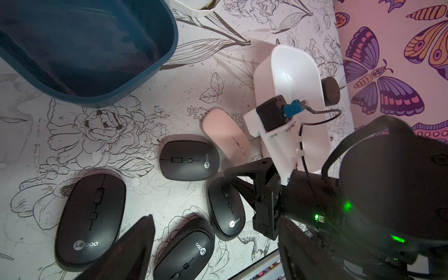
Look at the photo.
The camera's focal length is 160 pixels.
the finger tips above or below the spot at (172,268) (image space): above
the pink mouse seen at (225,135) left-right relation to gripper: right
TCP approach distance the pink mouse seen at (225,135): 19.8 cm
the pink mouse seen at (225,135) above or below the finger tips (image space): above
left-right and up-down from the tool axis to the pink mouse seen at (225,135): right: 1.5 cm, down: 4.0 cm
